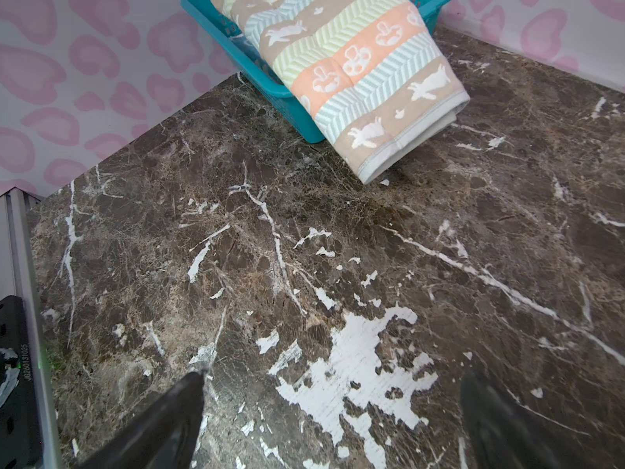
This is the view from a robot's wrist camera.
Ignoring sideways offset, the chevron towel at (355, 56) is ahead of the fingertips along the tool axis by 22.6 cm.
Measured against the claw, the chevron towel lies right.
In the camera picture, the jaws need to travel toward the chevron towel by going up.
